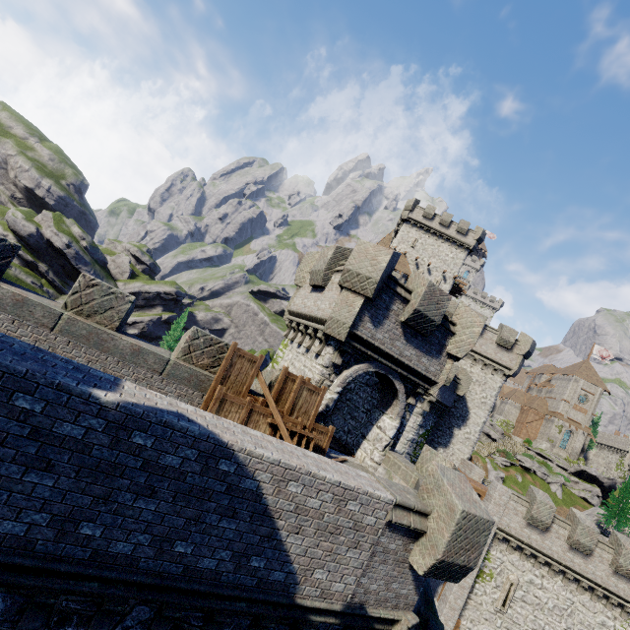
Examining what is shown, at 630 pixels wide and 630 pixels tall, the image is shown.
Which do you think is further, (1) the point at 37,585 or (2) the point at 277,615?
(2) the point at 277,615

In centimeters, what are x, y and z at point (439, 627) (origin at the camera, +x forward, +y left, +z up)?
(988, -390, -980)

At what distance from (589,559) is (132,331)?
65118 mm

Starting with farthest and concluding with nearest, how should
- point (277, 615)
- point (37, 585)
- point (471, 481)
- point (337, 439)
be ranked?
point (471, 481)
point (337, 439)
point (277, 615)
point (37, 585)

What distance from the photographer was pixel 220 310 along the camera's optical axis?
245ft

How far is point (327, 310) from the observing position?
11.9 m

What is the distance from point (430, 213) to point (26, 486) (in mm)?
47686

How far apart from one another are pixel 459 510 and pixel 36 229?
62.9 metres

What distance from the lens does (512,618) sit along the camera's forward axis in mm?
21516

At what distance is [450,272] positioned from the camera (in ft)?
144

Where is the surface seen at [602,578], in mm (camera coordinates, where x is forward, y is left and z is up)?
(21125, -19310, -17659)

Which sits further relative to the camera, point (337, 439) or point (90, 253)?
point (90, 253)

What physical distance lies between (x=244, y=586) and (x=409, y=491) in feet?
14.7

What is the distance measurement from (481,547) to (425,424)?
20149 mm

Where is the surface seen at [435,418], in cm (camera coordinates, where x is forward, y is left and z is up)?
(2734, -1047, -901)

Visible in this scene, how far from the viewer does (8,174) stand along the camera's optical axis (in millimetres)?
62094

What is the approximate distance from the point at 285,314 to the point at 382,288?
5860mm

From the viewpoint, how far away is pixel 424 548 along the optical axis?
290 inches

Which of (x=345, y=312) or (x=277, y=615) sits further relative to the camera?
(x=345, y=312)

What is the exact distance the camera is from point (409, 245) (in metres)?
44.7

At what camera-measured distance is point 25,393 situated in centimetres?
436

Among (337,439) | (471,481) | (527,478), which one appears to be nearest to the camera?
(337,439)

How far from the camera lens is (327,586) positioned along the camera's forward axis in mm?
6629
